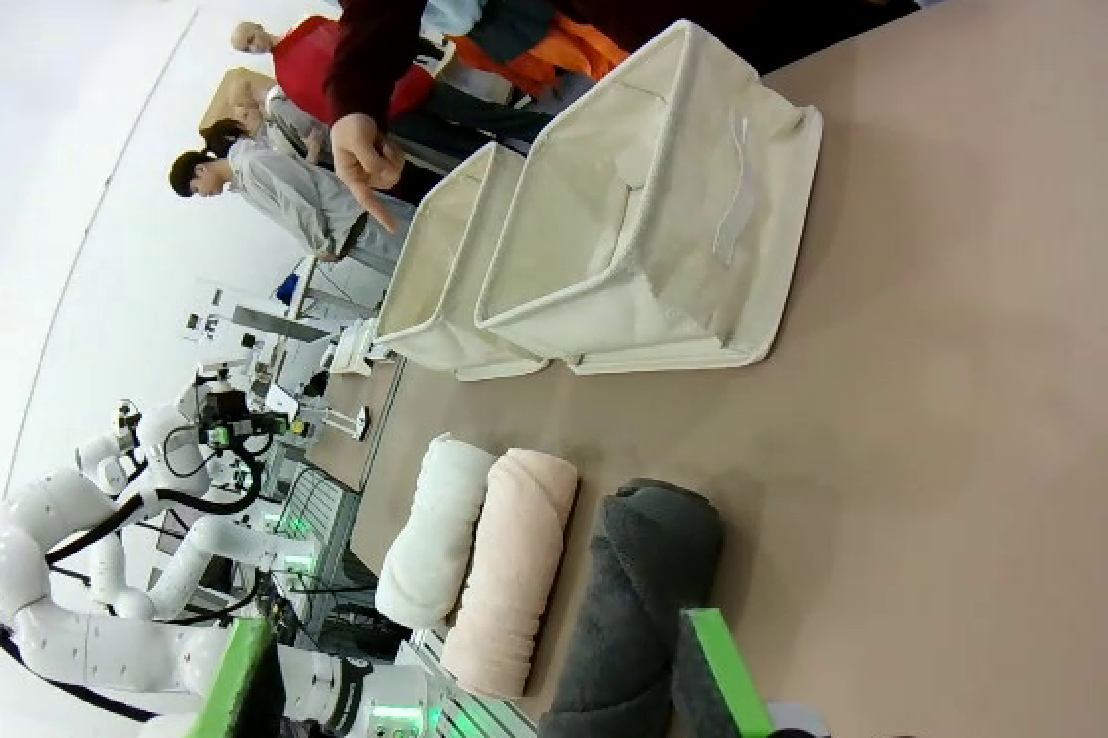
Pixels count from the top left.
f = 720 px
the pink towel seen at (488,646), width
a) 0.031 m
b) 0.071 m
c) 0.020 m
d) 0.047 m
b)
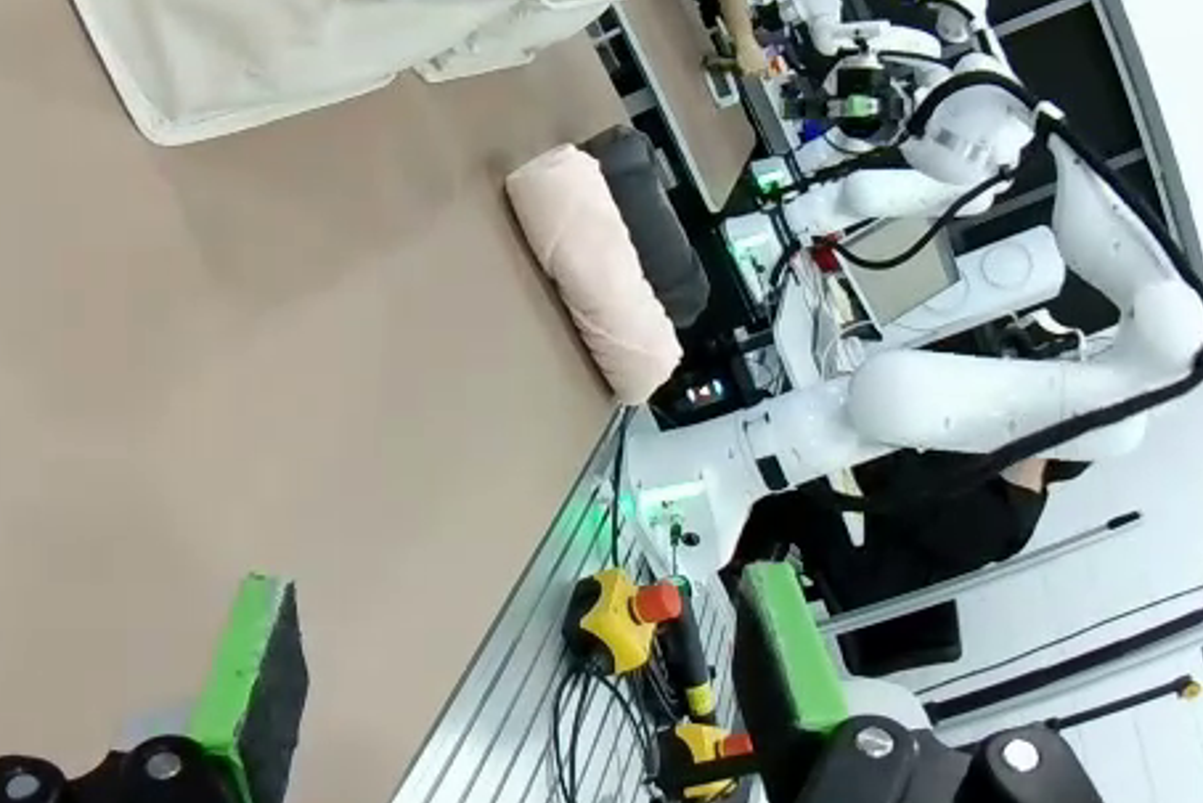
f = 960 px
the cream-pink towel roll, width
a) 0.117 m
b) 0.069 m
b)
